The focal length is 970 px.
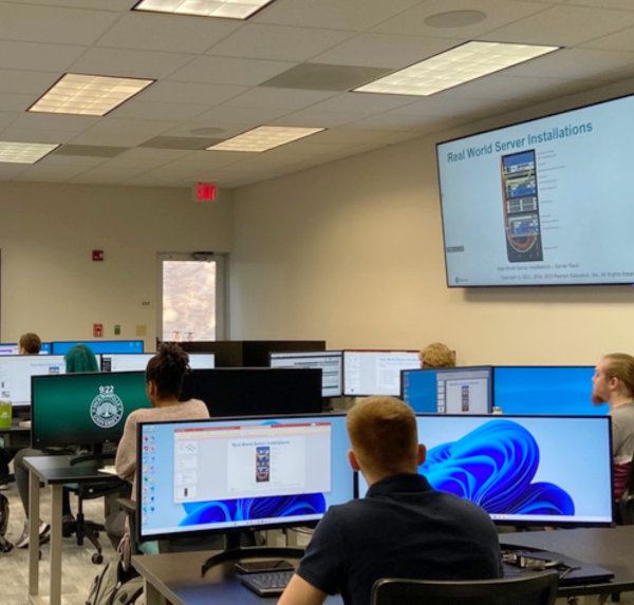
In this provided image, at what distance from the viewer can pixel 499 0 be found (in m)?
4.08

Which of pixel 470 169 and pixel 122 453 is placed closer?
pixel 122 453

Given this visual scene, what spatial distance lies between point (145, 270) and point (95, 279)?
54cm

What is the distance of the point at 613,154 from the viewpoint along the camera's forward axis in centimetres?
539

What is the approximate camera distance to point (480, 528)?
1.97 m

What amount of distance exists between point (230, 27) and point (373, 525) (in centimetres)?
309

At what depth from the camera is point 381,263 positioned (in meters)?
8.05

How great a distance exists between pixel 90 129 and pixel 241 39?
8.86 feet

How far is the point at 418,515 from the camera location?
1.92 metres

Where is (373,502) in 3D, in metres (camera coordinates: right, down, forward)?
(0.11, 0.40, 1.94)

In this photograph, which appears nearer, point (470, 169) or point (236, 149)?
point (470, 169)

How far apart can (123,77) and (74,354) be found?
1613 millimetres

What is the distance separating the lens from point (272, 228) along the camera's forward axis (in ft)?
32.8

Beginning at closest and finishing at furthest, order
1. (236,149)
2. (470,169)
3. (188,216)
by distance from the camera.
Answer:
(470,169) → (236,149) → (188,216)

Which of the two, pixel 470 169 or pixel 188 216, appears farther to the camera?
pixel 188 216

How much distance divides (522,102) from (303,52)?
1958 mm

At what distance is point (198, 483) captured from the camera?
2689 mm

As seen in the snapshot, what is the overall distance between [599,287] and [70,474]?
3.30 meters

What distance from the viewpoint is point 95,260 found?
10.3 m

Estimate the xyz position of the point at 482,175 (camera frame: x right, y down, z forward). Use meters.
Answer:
(1.10, -0.84, 6.42)

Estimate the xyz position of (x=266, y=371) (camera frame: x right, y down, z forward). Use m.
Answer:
(-0.22, 0.31, 4.30)

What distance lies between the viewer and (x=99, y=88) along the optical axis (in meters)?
5.73

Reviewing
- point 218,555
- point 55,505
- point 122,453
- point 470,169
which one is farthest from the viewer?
point 470,169
